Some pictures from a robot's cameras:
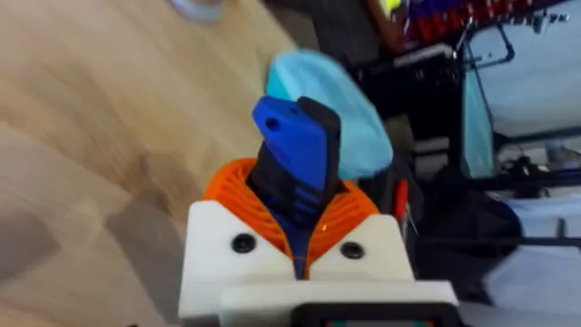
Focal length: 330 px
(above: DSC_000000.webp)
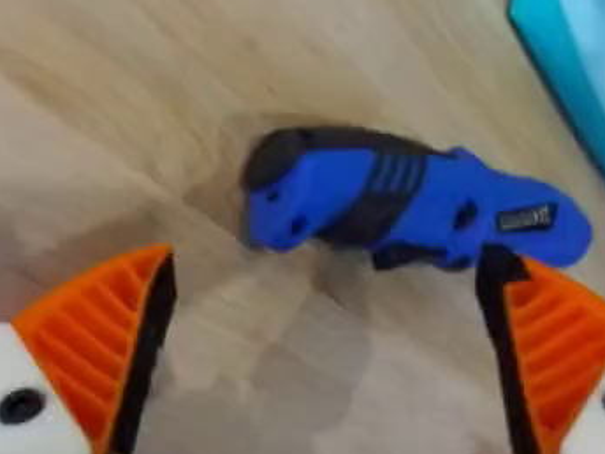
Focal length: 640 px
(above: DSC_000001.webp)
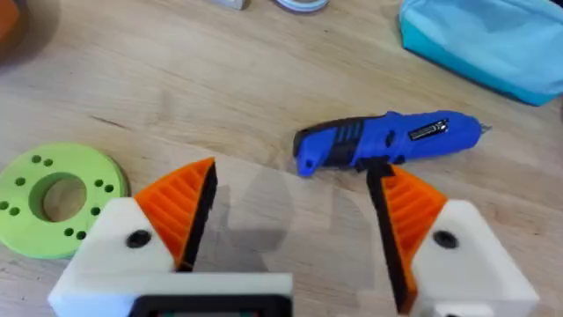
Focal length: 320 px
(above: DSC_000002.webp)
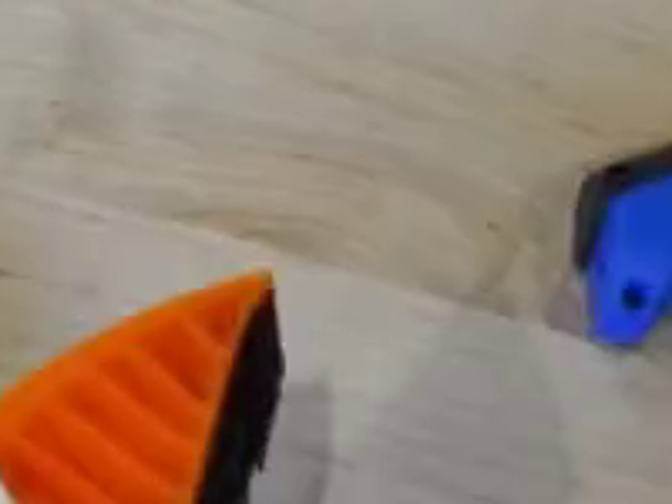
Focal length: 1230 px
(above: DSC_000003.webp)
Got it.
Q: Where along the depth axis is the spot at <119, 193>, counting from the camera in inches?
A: about 12.1 inches
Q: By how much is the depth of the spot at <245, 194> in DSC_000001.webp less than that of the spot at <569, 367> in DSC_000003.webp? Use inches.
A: 2.5 inches
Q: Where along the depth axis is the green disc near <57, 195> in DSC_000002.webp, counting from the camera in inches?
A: about 10.0 inches
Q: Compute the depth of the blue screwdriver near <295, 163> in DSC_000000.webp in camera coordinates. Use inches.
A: about 7.0 inches
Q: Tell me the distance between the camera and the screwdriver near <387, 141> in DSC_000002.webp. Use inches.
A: about 11.6 inches
